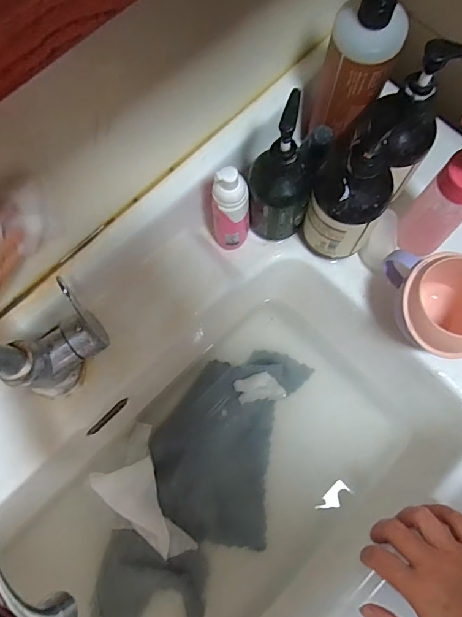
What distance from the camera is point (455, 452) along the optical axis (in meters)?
0.48

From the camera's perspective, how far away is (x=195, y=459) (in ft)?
1.75

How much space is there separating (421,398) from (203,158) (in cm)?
36.4

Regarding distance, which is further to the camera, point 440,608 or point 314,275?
point 314,275

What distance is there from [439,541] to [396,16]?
44.8 centimetres

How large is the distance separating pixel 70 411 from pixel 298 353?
296mm

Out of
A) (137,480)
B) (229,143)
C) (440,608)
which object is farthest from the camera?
(137,480)

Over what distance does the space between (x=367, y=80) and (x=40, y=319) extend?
0.38 meters

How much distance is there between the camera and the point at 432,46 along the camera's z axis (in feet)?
1.07

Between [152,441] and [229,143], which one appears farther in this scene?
[152,441]

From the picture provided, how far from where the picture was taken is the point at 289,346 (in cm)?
58.8

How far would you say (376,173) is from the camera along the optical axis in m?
0.37

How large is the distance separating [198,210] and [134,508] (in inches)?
13.91

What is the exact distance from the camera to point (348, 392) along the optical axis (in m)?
0.56

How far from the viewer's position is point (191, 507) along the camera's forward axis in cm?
51.9

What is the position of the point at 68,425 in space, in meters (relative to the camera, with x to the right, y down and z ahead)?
(-0.165, 0.119, 0.439)

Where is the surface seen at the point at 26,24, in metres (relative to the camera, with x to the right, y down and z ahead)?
(-0.057, -0.079, 0.120)

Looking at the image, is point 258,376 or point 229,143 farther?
point 258,376

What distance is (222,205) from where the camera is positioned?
423 mm

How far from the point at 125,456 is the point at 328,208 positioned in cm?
37.6

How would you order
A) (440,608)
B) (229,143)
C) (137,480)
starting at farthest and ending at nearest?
(137,480) > (229,143) > (440,608)

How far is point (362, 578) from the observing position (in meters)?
0.45

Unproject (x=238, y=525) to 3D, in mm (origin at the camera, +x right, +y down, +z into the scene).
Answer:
(9, 265, 528)
